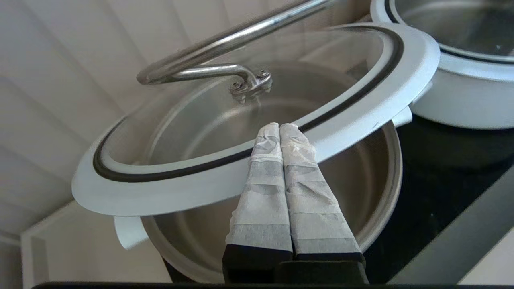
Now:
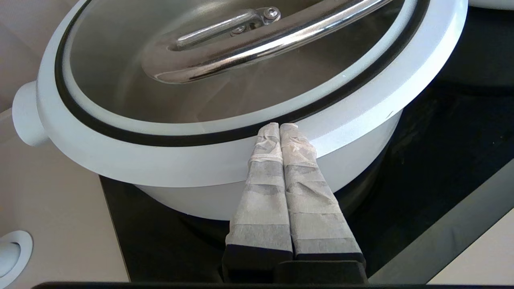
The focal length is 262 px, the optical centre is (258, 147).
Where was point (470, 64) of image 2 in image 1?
[428, 163]
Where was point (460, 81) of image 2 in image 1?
[422, 178]
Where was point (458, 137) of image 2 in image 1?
[421, 224]
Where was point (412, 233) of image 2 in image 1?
out of view
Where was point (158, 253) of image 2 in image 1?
out of view
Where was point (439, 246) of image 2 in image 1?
out of view
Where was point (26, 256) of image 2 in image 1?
out of view
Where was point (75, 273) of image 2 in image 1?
out of view
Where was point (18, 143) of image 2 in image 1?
[86, 222]
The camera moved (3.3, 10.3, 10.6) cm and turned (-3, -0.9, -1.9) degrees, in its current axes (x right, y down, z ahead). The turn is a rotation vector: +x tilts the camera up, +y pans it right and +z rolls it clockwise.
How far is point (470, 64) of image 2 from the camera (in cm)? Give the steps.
Match in image 1: (428, 163)
Lens distortion: small
Without the rotation = (428, 163) rotated by (3, 0.9, 1.9) degrees = (433, 155)
Parallax in y = 155 − 64 = 91 px
Pixels from centre = 155 − 147 = 8 px
Depth = (focal length × move down − pixels from centre × move ahead) / parallax = (262 × 10.3 − 8 × 10.6) / 91 = (2698.6 − 84.8) / 91 = 2613.8 / 91 = 28.7 cm
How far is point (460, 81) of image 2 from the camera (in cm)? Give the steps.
Match in image 1: (422, 178)
Lens distortion: small
Without the rotation = (422, 178) rotated by (3, 0.9, 1.9) degrees = (426, 170)
Parallax in y = 170 − 81 = 89 px
Pixels from centre = 170 − 147 = 23 px
Depth = (focal length × move down − pixels from centre × move ahead) / parallax = (262 × 10.3 − 23 × 10.6) / 89 = (2698.6 − 243.8) / 89 = 2454.8 / 89 = 27.6 cm
